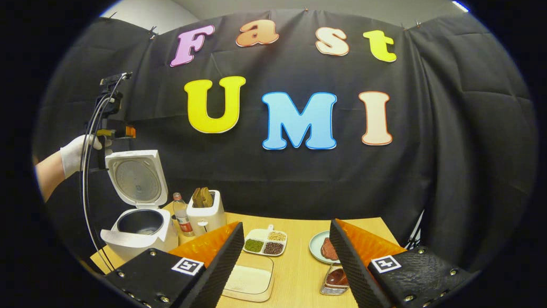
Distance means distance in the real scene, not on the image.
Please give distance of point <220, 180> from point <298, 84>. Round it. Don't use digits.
sixty-four centimetres
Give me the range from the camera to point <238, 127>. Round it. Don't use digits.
seventy-seven centimetres
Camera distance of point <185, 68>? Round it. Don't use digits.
seventy-four centimetres
